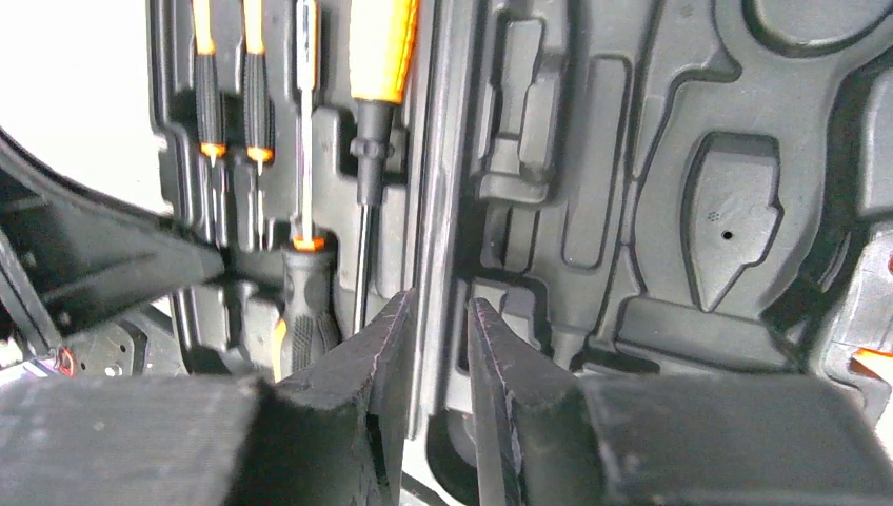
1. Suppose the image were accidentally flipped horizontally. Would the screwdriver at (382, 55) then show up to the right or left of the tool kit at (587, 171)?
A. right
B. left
A
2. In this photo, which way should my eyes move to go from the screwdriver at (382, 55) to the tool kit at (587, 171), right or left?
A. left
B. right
B
